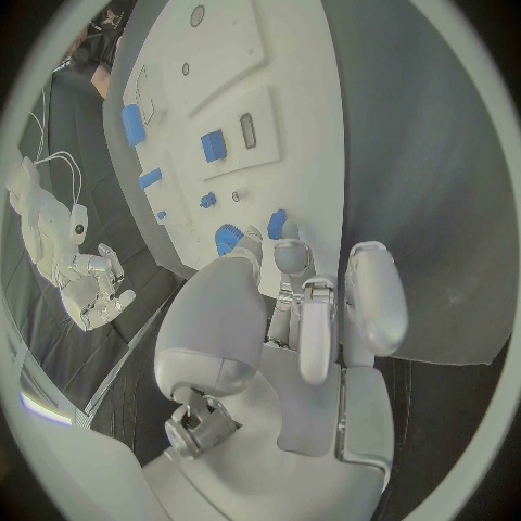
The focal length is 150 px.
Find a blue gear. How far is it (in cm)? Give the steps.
Location: (227, 238)
Edge pixels: (217, 250), (234, 227)
Size in the image = √((234 - 217)² + (250 - 227)²) = 29 px
Physical size ≈ 4.0 cm
Distance = focal length × physical size / size in the image = 150 × 4.0 / 29 = 20.7 cm
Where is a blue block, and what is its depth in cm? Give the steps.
Location: (214, 147)
Edge pixels: (210, 132), (217, 158)
Size in the image = √((217 - 210)² + (158 - 132)²) = 27 px
Physical size ≈ 2.2 cm
Distance = focal length × physical size / size in the image = 150 × 2.2 / 27 = 12.2 cm
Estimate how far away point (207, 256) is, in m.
0.277
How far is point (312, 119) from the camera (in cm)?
8.7
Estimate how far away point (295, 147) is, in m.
0.104
